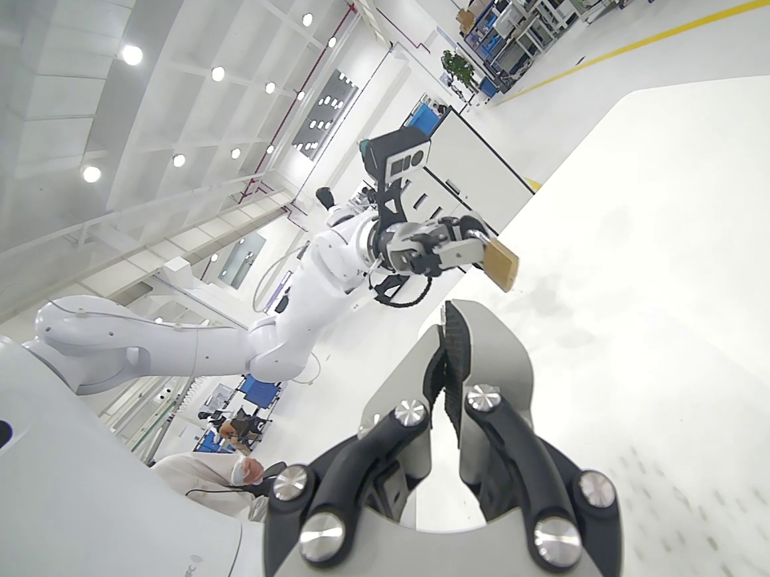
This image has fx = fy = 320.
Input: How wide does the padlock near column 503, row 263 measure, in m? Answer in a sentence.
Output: The span of the padlock near column 503, row 263 from edge to edge is 0.039 m.
